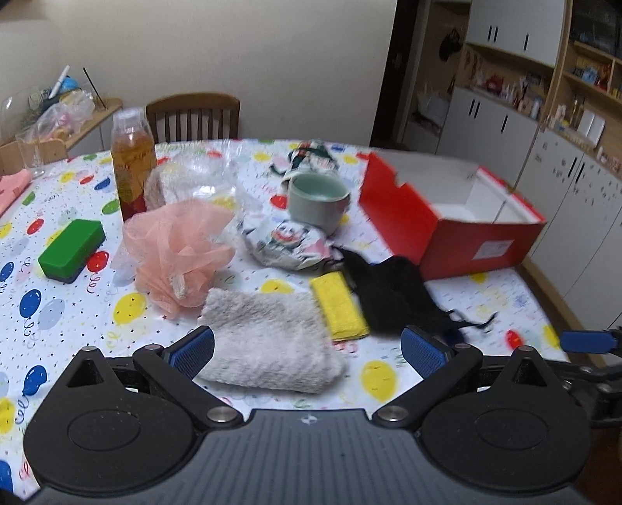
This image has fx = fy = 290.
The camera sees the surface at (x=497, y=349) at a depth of 30.8cm.
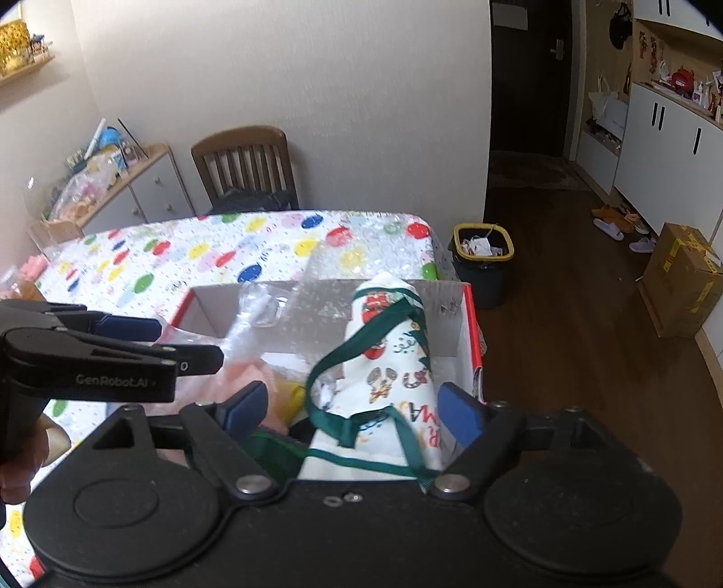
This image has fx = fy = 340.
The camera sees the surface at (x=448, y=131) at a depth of 105.2cm.
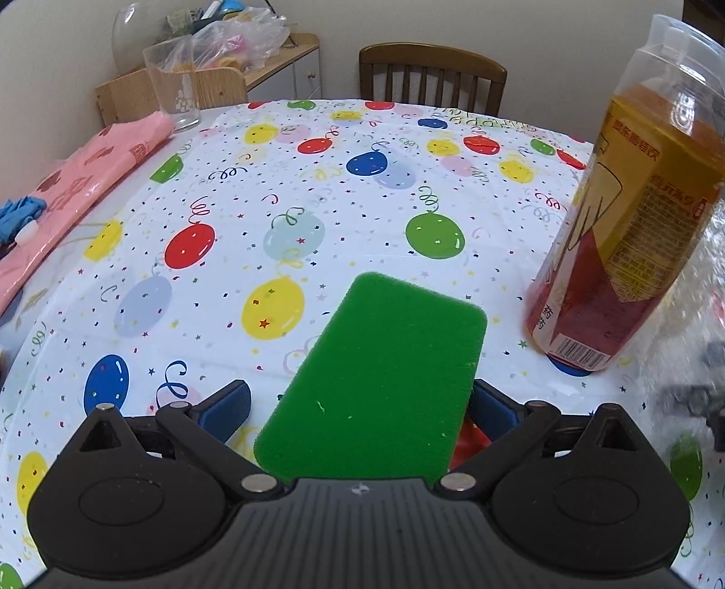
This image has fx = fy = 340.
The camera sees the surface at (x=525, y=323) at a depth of 18.5cm.
